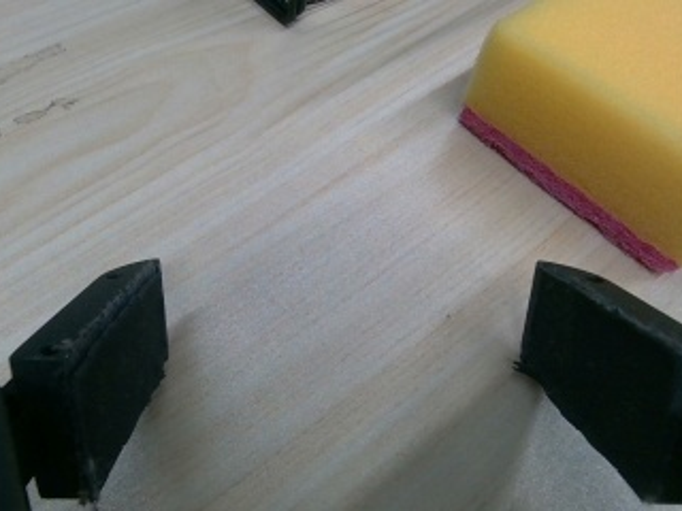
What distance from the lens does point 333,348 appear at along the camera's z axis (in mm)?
107

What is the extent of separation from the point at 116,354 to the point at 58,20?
0.477ft

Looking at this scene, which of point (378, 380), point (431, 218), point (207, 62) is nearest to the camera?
point (378, 380)

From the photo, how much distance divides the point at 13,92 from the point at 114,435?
0.13 meters

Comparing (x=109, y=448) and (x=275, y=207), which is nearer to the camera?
(x=109, y=448)

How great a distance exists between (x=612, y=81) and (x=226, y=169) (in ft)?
0.32

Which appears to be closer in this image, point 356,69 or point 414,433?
point 414,433

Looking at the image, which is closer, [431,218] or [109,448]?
[109,448]

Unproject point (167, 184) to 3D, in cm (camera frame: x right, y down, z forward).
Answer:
(-4.8, -2.0, 12.5)

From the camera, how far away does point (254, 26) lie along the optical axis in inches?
6.22

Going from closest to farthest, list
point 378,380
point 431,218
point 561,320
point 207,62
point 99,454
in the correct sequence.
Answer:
point 99,454 → point 561,320 → point 378,380 → point 431,218 → point 207,62

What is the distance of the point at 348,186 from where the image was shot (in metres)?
0.13

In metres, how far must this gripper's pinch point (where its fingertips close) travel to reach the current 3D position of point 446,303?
0.03

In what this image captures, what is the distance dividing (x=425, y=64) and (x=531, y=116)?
0.147 feet

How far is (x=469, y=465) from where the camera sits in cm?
9.8

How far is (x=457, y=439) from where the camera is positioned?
0.10 meters

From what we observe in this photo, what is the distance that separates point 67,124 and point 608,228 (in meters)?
0.15

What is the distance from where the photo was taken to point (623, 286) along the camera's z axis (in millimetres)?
120

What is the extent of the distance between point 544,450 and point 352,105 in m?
0.10

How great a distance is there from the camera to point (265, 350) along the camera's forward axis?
0.346 feet

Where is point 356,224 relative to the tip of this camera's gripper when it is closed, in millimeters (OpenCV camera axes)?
(3, -16, 9)

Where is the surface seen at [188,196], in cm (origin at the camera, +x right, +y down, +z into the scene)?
(-4.2, -1.6, 12.3)

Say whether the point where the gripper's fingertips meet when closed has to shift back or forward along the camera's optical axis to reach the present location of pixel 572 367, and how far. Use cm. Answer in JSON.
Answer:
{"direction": "back", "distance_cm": 3.2}

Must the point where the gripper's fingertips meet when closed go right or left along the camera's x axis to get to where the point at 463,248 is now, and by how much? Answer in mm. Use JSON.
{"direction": "right", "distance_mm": 31}

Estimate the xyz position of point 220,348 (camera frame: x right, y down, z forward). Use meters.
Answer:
(-0.028, 0.021, 0.105)

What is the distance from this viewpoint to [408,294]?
0.12 metres

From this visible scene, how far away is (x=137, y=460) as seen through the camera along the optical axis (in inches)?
3.65
